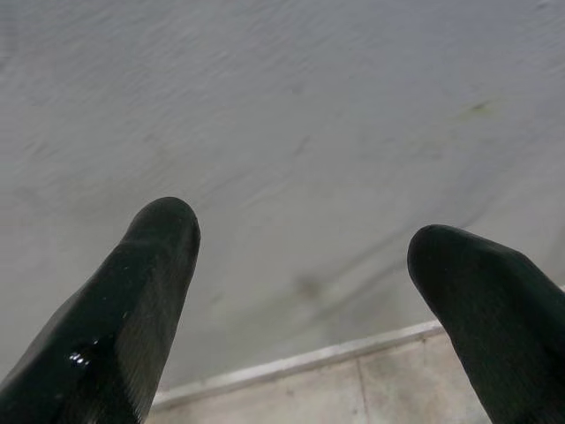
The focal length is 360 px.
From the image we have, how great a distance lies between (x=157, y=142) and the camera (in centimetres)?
17.0

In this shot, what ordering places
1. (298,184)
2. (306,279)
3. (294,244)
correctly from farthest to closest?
(306,279), (294,244), (298,184)

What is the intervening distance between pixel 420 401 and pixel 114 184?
0.818 meters

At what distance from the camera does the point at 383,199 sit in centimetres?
26.6

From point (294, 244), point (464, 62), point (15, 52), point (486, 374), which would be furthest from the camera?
point (294, 244)

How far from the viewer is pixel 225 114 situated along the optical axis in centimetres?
16.8

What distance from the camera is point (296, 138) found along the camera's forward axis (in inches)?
7.55

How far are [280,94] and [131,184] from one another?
3.49 inches

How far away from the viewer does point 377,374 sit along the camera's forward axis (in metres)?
0.785

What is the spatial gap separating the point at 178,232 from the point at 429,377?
0.881 metres

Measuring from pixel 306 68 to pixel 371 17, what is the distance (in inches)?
1.30

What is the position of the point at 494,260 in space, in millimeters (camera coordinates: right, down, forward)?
(44, 10, 74)

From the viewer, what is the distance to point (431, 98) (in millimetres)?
195

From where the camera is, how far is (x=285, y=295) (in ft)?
1.189

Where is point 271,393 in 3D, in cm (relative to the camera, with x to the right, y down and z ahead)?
(-2.2, 36.7, 72.0)

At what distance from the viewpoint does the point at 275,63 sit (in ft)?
0.505

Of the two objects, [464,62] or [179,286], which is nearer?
[179,286]

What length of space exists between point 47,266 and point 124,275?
0.190 m

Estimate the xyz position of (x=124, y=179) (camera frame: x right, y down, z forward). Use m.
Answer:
(-0.080, -0.016, 0.182)

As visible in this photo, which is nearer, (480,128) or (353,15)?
(353,15)

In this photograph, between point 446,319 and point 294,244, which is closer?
point 446,319

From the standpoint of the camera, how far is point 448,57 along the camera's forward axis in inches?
6.89

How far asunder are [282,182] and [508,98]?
0.143m
